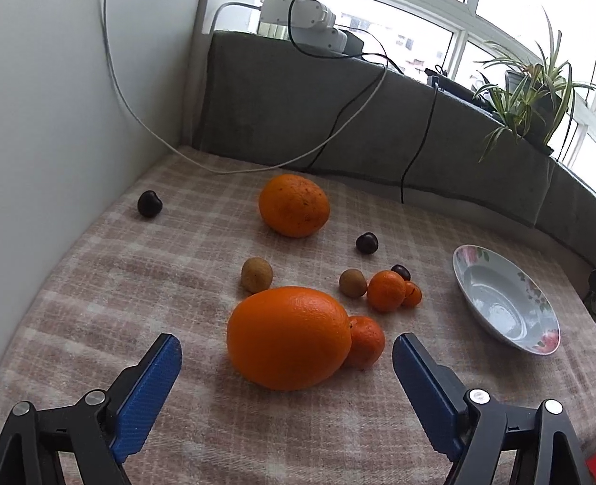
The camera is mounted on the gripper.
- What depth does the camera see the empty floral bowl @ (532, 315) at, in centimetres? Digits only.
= 27.9
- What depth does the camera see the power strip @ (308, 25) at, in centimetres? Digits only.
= 33.7
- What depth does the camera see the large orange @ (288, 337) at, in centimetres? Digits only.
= 14.8
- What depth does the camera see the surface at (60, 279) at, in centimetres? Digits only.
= 18.7
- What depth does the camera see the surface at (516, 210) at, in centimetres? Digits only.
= 43.4
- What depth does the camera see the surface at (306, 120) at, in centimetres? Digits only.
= 41.5
